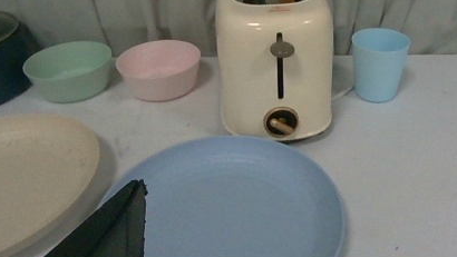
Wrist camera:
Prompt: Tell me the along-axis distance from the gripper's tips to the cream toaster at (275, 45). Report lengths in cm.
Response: 33.7 centimeters.

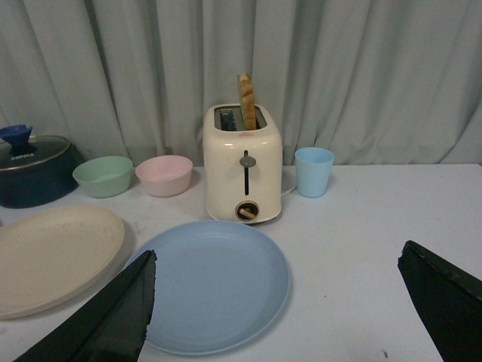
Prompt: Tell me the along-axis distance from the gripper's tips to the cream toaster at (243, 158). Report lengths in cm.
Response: 33.7 centimeters.

